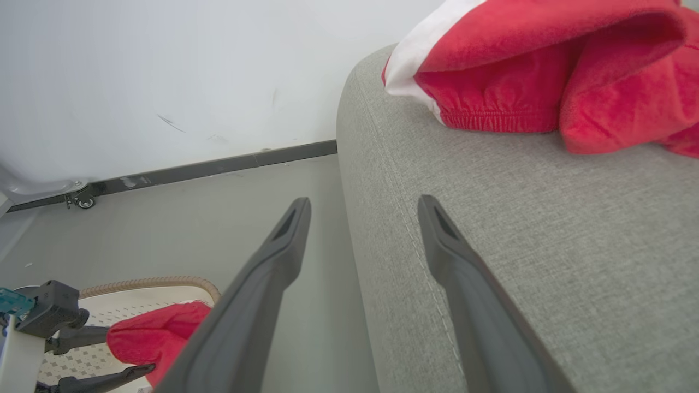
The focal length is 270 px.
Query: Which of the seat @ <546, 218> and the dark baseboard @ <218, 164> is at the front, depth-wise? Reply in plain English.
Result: Comparing how far the seat @ <546, 218> and the dark baseboard @ <218, 164> are from the camera, the nearer is the seat.
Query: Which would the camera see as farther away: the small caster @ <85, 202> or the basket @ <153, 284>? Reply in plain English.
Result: Between the basket @ <153, 284> and the small caster @ <85, 202>, the one that lies farther from the camera is the small caster.
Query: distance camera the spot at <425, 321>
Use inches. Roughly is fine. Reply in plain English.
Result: The spot at <425, 321> has a depth from the camera of 6in.
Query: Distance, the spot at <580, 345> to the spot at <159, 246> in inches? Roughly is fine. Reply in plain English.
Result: Straight-line distance, the spot at <580, 345> to the spot at <159, 246>: 30in.
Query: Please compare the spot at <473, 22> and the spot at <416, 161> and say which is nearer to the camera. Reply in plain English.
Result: Between the spot at <473, 22> and the spot at <416, 161>, the one that comes first in depth is the spot at <473, 22>.
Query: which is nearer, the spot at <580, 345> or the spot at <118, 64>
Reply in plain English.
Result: Weighing the spot at <580, 345> against the spot at <118, 64> for camera distance, the nearer is the spot at <580, 345>.
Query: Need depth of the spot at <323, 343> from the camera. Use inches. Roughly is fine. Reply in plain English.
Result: The spot at <323, 343> sits 18in from the camera.
